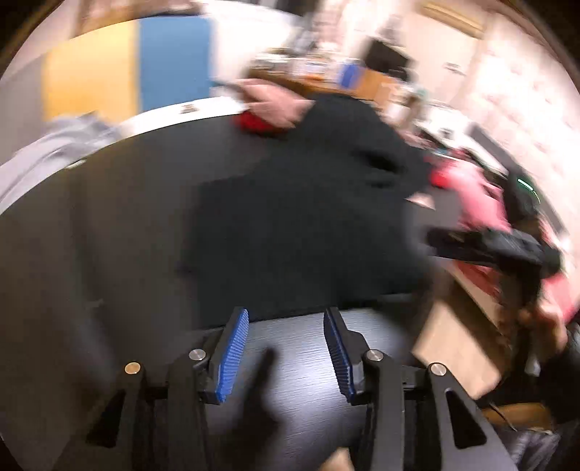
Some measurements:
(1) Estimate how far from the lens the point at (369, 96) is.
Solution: about 1.59 m
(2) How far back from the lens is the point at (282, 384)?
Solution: about 0.17 m
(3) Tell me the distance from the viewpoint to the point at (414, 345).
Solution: about 0.22 m
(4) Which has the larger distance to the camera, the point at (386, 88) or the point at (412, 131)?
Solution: the point at (412, 131)
